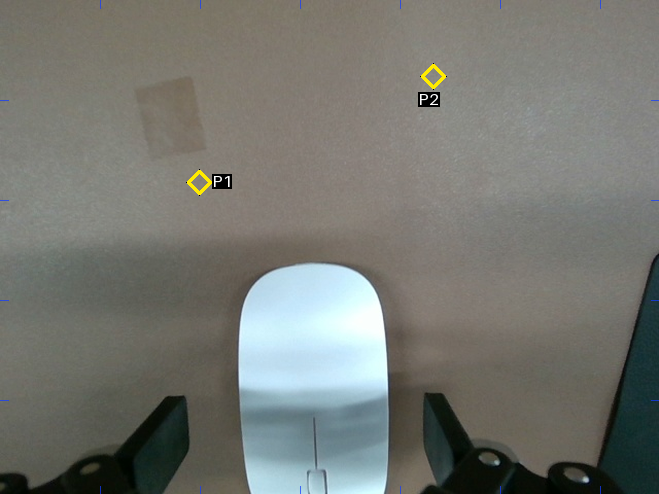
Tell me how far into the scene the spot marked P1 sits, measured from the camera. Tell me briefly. It's roughly 16.5 cm from the lens.
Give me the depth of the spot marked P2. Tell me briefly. Estimated at 16.3 cm.
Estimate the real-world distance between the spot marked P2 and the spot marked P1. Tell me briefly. 10.6 cm
